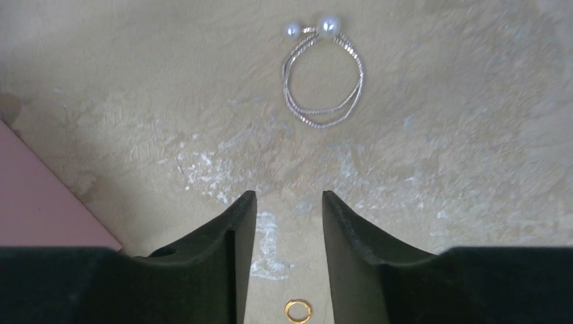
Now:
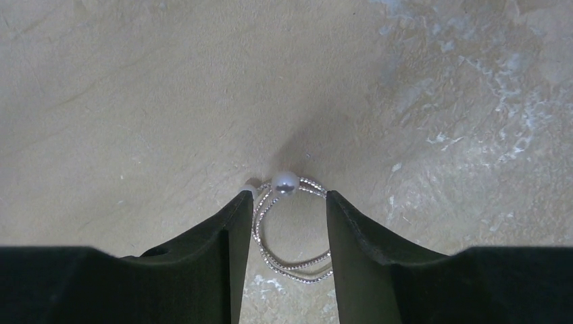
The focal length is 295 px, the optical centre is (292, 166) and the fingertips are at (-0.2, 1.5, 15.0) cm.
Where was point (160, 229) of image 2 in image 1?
[198, 48]
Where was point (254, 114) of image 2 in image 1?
out of view
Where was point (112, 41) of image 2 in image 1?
out of view
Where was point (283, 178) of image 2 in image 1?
[328, 19]
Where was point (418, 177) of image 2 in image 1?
[428, 58]
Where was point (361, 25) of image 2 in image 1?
out of view
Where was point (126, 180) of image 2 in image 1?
out of view
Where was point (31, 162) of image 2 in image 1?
out of view
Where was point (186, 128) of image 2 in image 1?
out of view
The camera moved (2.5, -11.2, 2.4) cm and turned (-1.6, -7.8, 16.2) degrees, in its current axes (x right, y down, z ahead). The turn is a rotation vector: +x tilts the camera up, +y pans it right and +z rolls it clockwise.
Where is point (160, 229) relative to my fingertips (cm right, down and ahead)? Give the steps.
Same point in image 1: (198, 48)
Lens distortion: small
Corrected for the turn = (198, 48) rotated by (1.6, 7.8, -16.2) degrees = (210, 68)
Shift in y = 68 − 229 = -161 px
Pixels from centre = 68 − 166 = -98 px
Depth = (focal length × move down − pixels from centre × move ahead) ÷ shift = (295 × (-11.2) − (-98) × 2.4) ÷ (-161) = (-3304 − (-235.2)) ÷ (-161) = -3068.8 ÷ (-161) = 19.1 cm
Right of the camera = (x − centre x) × depth ÷ focal length = (160 − 292) × 19.1 ÷ 295 = -8.5 cm
Down from the camera = (y − centre y) × depth ÷ focal length = (229 − 166) × 19.1 ÷ 295 = 4.1 cm
Offset = (right, down, depth) − fingertips = (-8.5, 4.1, 19.1) − (-0.2, 1.5, 15.0) = (-8.3, 2.6, 4.1) cm
Between the fingers? no
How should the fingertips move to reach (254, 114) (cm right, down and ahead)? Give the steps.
Same point in image 1: out of view, so can't triangulate
Estimated depth ≈ 16.4 cm
Right of the camera = (x − centre x) × depth ÷ focal length = (254 − 292) × 16.4 ÷ 295 = -2.1 cm
Down from the camera = (y − centre y) × depth ÷ focal length = (114 − 166) × 16.4 ÷ 295 = -2.9 cm
Offset = (right, down, depth) − fingertips = (-2.1, -2.9, 16.4) − (-0.2, 1.5, 15.0) = (-1.9, -4.4, 1.4) cm
Between the fingers? no
